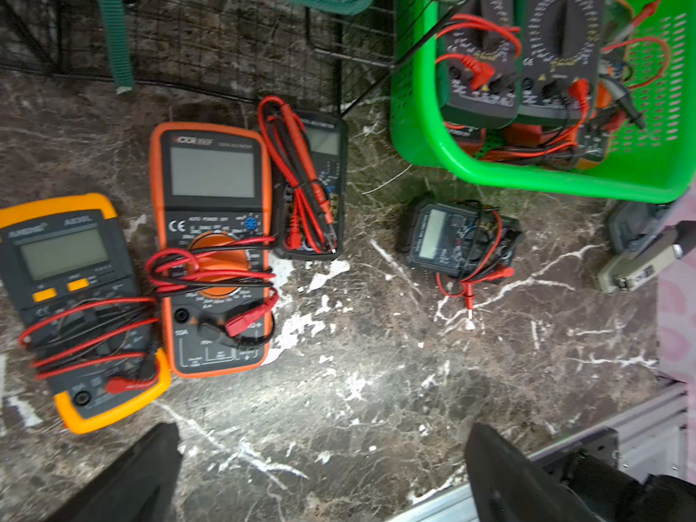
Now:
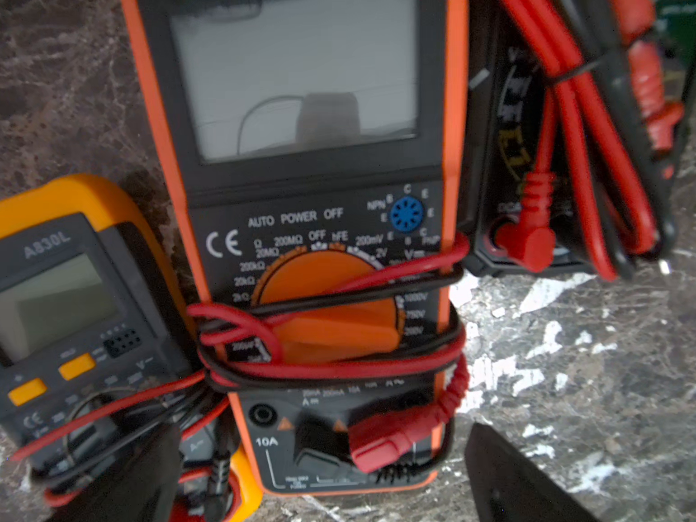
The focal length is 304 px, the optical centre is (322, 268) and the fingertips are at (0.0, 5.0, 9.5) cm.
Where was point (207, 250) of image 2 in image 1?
[169, 228]
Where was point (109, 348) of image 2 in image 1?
[98, 277]
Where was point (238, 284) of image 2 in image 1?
[180, 243]
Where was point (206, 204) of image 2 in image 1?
[172, 209]
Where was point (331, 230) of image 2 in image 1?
[222, 225]
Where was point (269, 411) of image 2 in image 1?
[185, 313]
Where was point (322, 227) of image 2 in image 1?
[219, 224]
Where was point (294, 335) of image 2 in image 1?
[204, 265]
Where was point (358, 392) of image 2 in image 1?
[230, 301]
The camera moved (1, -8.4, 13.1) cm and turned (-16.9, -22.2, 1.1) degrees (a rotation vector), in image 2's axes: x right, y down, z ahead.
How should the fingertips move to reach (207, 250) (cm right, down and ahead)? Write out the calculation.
Match in image 1: (169, 228)
Lens distortion: small
With the camera's turn undone = (169, 228) rotated by (16.9, 22.2, -1.1) degrees = (291, 141)
Disparity in y = 141 - 250 = -109 px
Pixels from centre = 141 - 268 = -127 px
Depth = (focal length * move down - pixels from centre * move ahead) / disparity = (304 * (-8.4) - (-127) * 13.1) / (-109) = (-2553.6 - (-1663.7)) / (-109) = -889.9 / (-109) = 8.2 cm
Right of the camera = (x - centre x) * depth / focal length = (207 - 322) * 8.2 / 304 = -3.1 cm
Down from the camera = (y - centre y) * depth / focal length = (250 - 268) * 8.2 / 304 = -0.5 cm
Offset = (right, down, depth) - fingertips = (-3.1, -0.5, 8.2) - (0.0, 5.0, 9.5) = (-3.1, -5.5, -1.3) cm
Would the fingertips close on that exact spot? no
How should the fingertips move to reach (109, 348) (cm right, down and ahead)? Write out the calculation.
Match in image 1: (98, 277)
Lens distortion: small
With the camera's turn undone = (98, 277) rotated by (16.9, 22.2, -1.1) degrees = (241, 193)
Disparity in y = 193 - 348 = -155 px
Pixels from centre = 193 - 268 = -75 px
Depth = (focal length * move down - pixels from centre * move ahead) / disparity = (304 * (-8.4) - (-75) * 13.1) / (-155) = (-2553.6 - (-982.5)) / (-155) = -1571.1 / (-155) = 10.1 cm
Right of the camera ~ -7.1 cm
Down from the camera ~ 2.5 cm
Offset = (right, down, depth) - fingertips = (-7.1, 2.5, 10.1) - (0.0, 5.0, 9.5) = (-7.1, -2.5, 0.6) cm
Would the fingertips close on that exact spot? no
